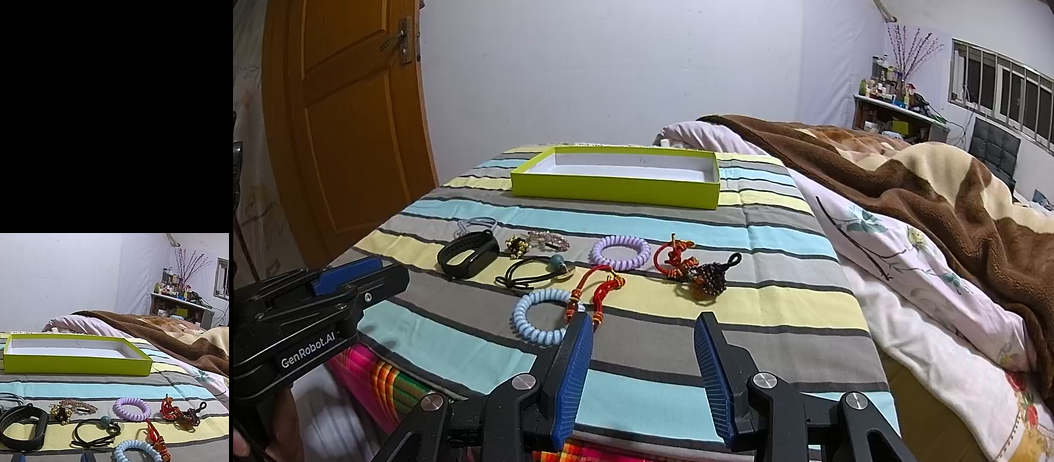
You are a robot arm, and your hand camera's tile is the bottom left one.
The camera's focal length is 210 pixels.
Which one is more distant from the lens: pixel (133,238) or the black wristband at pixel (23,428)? pixel (133,238)
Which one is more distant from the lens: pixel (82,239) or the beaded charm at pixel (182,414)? pixel (82,239)
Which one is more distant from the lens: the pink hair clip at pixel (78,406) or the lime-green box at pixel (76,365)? lime-green box
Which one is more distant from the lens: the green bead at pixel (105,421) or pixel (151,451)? green bead at pixel (105,421)
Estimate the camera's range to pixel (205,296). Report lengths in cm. 257.6
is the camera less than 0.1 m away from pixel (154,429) no
